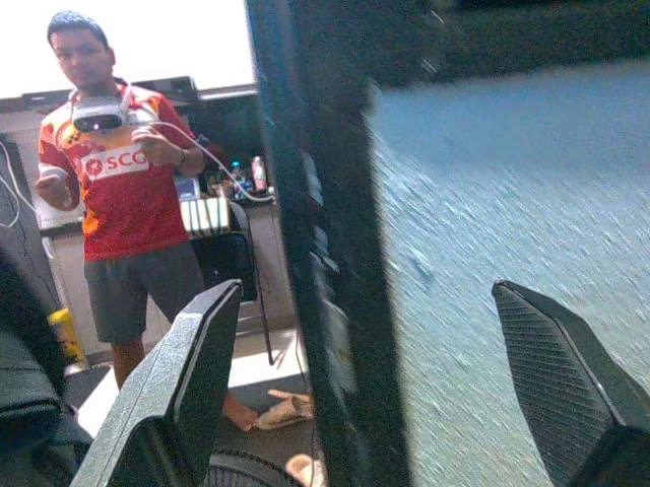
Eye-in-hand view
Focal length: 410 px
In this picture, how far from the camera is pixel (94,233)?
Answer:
1.26 m
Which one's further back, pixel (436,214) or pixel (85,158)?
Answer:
pixel (85,158)
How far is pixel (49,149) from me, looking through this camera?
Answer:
1.21 m
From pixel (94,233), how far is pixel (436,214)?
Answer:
1.33 m
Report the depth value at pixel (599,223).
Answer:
0.15 m
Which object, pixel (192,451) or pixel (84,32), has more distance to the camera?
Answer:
pixel (84,32)
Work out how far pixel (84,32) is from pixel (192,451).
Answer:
1.34 m
